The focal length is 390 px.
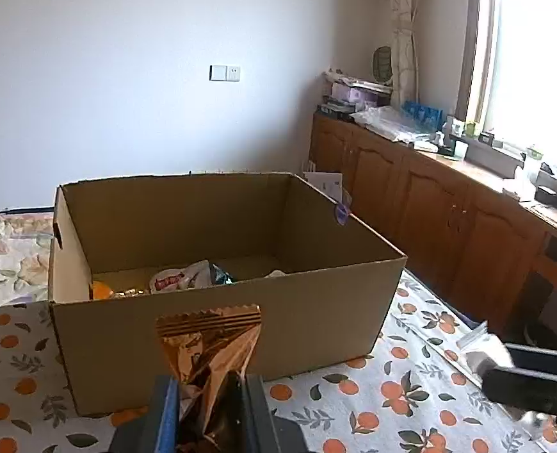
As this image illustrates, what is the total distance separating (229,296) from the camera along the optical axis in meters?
0.275

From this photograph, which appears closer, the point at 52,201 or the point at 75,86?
the point at 75,86

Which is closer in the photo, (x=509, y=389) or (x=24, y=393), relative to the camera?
(x=509, y=389)

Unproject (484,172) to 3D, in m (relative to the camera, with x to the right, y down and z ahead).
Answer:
(0.956, -0.277, 1.631)

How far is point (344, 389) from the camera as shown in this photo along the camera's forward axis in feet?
1.171

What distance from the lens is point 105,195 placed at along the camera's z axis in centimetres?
43.0

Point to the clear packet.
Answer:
(481,349)

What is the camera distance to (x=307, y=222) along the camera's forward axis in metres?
0.504

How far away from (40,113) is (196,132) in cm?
84.1

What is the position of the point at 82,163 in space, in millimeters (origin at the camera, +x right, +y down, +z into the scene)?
(-1002, -357, 1859)

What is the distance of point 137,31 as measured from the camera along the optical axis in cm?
171.7

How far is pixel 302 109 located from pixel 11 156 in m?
1.664

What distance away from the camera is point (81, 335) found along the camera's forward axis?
0.234m

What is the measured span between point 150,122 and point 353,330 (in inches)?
73.32

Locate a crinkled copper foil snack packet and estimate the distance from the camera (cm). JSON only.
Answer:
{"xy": [208, 355], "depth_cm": 12.1}

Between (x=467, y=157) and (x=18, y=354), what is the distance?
2002 mm

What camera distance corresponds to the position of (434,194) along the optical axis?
165.0 centimetres

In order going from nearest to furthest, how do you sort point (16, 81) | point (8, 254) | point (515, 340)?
point (8, 254) → point (515, 340) → point (16, 81)

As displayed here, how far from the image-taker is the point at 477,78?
1798mm
